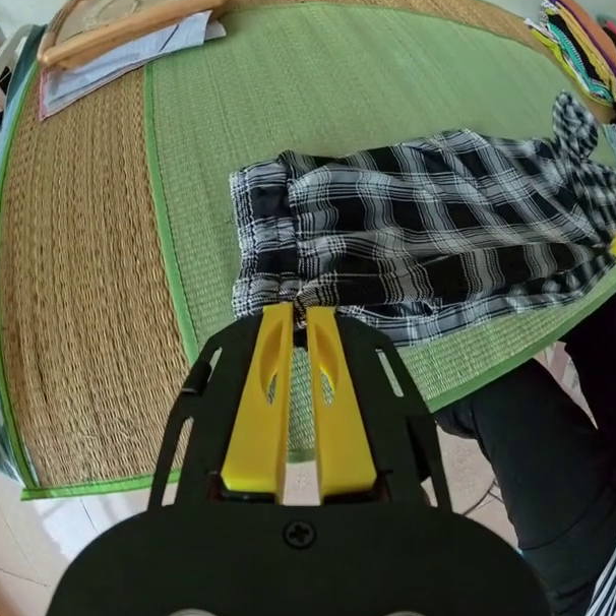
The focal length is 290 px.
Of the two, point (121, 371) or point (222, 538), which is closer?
point (222, 538)

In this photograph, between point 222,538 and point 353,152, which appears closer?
point 222,538

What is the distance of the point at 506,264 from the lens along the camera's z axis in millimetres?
283

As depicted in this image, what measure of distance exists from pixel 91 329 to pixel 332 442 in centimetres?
27.7

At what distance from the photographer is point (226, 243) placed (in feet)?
0.873

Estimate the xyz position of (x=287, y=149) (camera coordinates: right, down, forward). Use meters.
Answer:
(-0.022, -0.174, 0.289)

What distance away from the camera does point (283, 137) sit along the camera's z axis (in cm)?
29.2

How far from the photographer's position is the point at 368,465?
0.210 feet

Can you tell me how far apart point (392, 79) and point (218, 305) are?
0.395m

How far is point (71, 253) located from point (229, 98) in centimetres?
26.1

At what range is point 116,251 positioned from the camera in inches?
9.93

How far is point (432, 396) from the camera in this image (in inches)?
10.62

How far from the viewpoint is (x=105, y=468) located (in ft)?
0.697

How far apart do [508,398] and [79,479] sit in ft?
1.671

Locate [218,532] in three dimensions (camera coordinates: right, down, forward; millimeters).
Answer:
(-17, 44, 44)

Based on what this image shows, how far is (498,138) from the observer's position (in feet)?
1.111

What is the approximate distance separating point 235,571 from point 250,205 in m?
0.268

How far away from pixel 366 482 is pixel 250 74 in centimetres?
43.7

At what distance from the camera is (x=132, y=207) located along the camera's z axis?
0.859ft

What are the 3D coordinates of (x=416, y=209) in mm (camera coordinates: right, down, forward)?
(115, -105, 284)

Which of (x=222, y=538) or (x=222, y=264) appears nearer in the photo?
(x=222, y=538)
